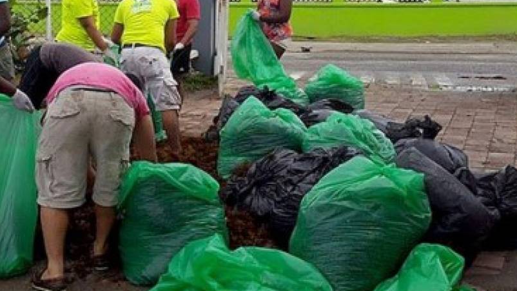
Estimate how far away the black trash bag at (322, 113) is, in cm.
589.8
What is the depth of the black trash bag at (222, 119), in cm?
612.1
